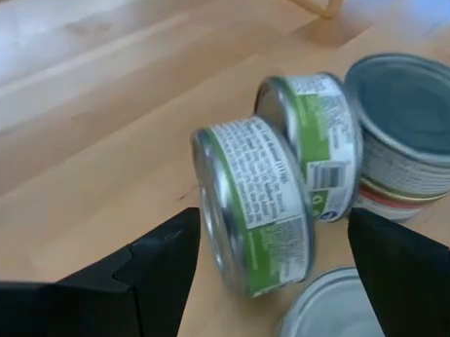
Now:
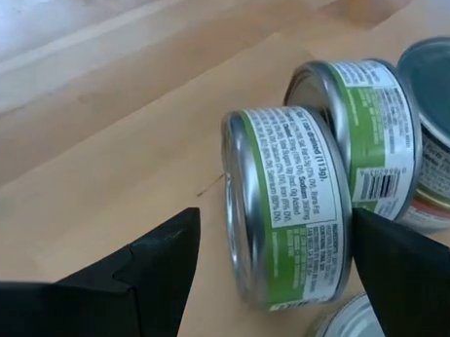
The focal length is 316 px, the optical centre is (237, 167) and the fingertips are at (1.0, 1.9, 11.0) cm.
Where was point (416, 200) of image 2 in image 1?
[368, 192]
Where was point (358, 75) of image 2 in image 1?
[308, 85]
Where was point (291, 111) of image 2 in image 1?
[251, 124]
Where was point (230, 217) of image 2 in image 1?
[209, 223]
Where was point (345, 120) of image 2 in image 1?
[295, 123]
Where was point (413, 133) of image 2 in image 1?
[353, 131]
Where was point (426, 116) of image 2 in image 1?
[369, 119]
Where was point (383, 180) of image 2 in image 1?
[331, 172]
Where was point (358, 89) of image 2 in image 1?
[306, 96]
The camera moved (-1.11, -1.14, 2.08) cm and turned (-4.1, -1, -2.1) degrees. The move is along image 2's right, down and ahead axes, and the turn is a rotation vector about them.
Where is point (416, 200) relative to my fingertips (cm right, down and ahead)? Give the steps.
Match in image 1: (368, 192)
Lens distortion: small
Without the rotation = (368, 192) rotated by (4.1, 1, 2.1) degrees = (373, 174)
Parallax in x = 373 - 416 = -43 px
Pixels from centre = 373 - 237 = 136 px
Depth = (focal length * move right - pixels from centre * move ahead) / parallax = (316 * (-1.11) - 136 * 2.08) / (-43) = (-350.76 - 282.88) / (-43) = -633.64 / (-43) = 14.7 cm
Right of the camera = (x - centre x) * depth / focal length = (416 - 237) * 14.7 / 316 = 8.3 cm
Down from the camera = (y - centre y) * depth / focal length = (200 - 167) * 14.7 / 316 = 1.5 cm
From the fingertips = (right, down, depth) - fingertips = (8.3, 1.5, 14.7) - (1.0, 1.9, 11.0) = (7.3, -0.4, 3.7) cm
Between the fingers? no
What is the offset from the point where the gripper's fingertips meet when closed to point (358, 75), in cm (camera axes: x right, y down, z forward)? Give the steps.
Match in image 1: (308, 85)
Lens distortion: small
Without the rotation = (308, 85) rotated by (4.1, 1, 2.1) degrees = (319, 63)
Parallax in x = 319 - 358 = -39 px
Pixels from centre = 319 - 237 = 82 px
Depth = (focal length * move right - pixels from centre * move ahead) / parallax = (316 * (-1.11) - 82 * 2.08) / (-39) = (-350.76 - 170.56) / (-39) = -521.32 / (-39) = 13.4 cm
Right of the camera = (x - centre x) * depth / focal length = (358 - 237) * 13.4 / 316 = 5.1 cm
Down from the camera = (y - centre y) * depth / focal length = (75 - 167) * 13.4 / 316 = -3.9 cm
From the fingertips = (right, down, depth) - fingertips = (5.1, -3.9, 13.4) - (1.0, 1.9, 11.0) = (4.1, -5.8, 2.4) cm
Between the fingers? no
